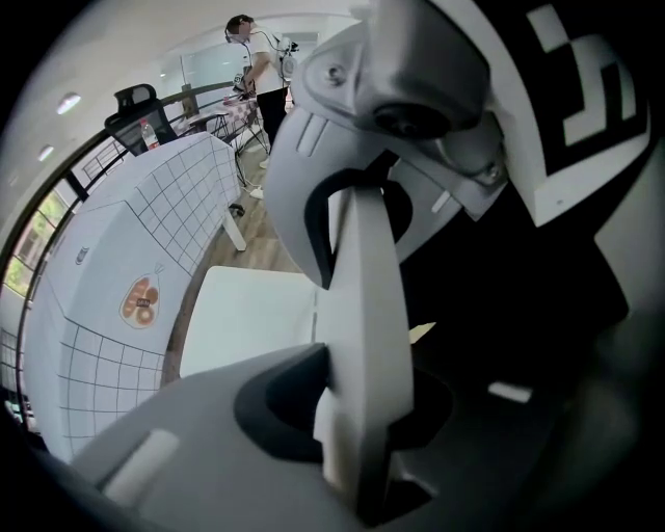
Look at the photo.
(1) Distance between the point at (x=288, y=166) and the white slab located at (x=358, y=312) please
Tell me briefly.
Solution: About 6.2 cm apart.
